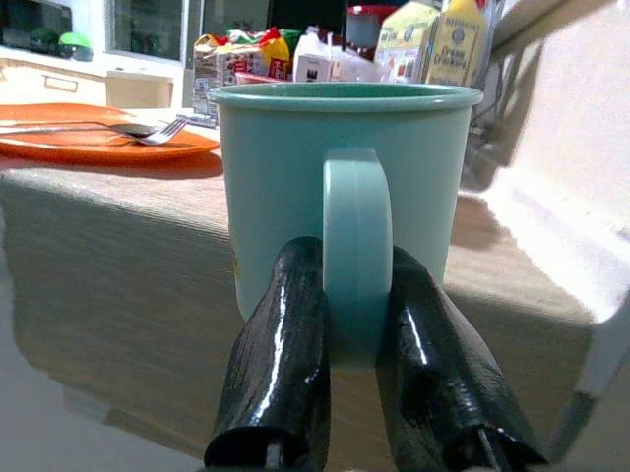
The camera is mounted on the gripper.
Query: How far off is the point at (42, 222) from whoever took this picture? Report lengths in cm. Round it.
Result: Roughly 23 cm.
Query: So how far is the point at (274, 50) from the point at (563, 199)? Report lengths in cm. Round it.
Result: Looks like 46 cm.
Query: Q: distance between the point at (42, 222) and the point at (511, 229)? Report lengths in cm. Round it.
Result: Looks like 30 cm.
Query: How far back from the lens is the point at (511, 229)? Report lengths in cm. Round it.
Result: Around 29 cm.
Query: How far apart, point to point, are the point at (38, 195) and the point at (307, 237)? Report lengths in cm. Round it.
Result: I get 20 cm.
